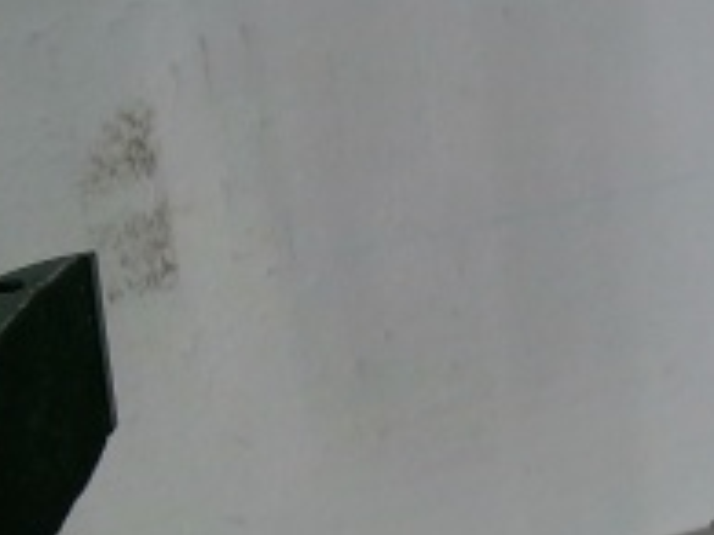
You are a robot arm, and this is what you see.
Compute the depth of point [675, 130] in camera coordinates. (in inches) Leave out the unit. 9
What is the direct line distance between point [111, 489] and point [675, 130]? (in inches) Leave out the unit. 8
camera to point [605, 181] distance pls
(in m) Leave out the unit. 0.24
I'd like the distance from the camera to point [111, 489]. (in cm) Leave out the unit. 24
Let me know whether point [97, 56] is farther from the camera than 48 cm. no
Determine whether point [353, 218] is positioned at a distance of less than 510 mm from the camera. yes
